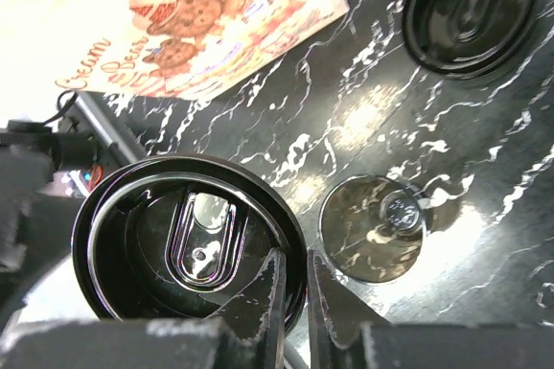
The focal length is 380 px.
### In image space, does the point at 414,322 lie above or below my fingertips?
Below

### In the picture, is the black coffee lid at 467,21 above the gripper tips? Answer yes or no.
Yes

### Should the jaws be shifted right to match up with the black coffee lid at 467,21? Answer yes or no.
Yes

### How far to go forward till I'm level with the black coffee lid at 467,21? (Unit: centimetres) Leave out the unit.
18.9

